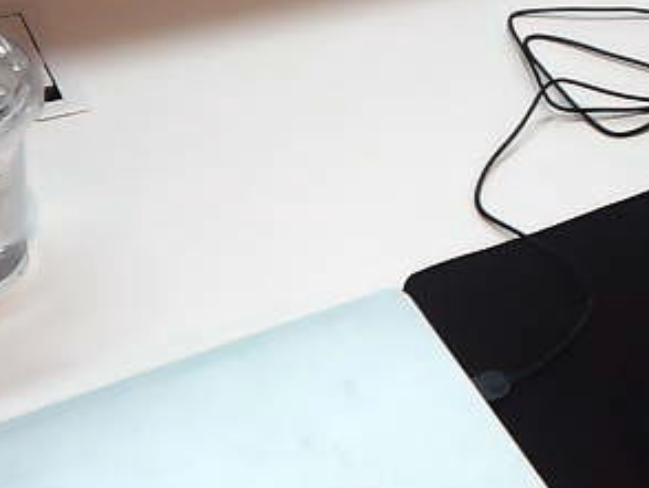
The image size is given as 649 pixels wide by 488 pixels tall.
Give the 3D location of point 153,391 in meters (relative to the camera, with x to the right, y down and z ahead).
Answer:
(-0.074, 0.064, 0.436)

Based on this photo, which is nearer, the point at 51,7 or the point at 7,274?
the point at 7,274

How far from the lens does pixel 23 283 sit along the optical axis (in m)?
0.498

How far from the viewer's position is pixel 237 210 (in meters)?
0.543

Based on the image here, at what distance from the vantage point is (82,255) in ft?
1.686

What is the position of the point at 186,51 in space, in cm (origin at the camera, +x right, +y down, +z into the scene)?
(-8.8, -12.2, 64.1)

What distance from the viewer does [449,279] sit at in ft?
1.683

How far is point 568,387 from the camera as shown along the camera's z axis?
18.46 inches

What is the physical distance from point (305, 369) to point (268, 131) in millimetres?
190

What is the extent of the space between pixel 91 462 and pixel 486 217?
0.838 ft

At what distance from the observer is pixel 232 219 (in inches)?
21.22

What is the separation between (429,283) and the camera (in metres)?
0.509

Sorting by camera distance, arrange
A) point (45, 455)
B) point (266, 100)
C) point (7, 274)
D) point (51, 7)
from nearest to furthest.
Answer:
point (45, 455), point (7, 274), point (266, 100), point (51, 7)

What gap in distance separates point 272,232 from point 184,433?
144 mm

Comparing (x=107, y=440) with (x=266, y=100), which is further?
(x=266, y=100)

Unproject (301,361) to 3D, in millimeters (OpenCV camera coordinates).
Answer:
(-10, 53, 452)

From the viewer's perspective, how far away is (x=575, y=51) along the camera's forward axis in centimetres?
67.3

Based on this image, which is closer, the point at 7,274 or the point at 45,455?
the point at 45,455

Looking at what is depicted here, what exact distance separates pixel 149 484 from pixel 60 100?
27.8cm

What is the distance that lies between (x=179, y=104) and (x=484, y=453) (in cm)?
29.2

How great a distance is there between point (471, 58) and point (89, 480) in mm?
384

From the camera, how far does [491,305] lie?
1.643ft

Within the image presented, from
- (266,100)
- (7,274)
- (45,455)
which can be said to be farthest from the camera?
(266,100)
